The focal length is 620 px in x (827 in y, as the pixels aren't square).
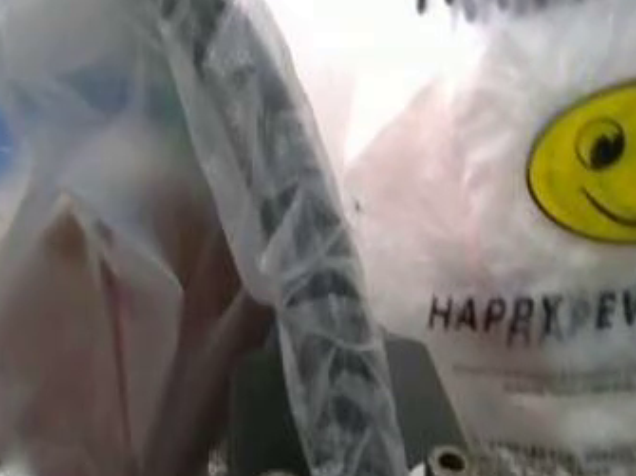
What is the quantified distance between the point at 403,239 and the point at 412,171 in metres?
0.029

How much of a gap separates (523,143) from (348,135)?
10.0 cm

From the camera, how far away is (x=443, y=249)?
35.1 cm

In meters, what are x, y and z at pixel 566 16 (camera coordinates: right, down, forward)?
(0.122, -0.081, 0.329)

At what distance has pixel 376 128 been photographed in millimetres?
369

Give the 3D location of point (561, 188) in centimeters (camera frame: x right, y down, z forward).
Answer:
(12.1, -1.8, 32.9)

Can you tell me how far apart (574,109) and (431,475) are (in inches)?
10.72

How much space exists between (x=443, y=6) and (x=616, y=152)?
0.103m

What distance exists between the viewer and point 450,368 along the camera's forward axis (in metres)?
0.351

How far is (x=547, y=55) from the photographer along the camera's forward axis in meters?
0.331

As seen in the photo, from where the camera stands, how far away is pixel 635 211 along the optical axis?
1.062 ft

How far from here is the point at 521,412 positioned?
0.337 m

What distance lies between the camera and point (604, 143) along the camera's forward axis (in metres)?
0.326

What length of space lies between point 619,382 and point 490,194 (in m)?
0.096

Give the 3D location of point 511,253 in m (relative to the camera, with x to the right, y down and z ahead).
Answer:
(0.100, 0.007, 0.336)

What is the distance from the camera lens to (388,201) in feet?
1.202

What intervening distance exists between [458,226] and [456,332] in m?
0.044

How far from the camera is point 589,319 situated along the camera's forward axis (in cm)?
32.7
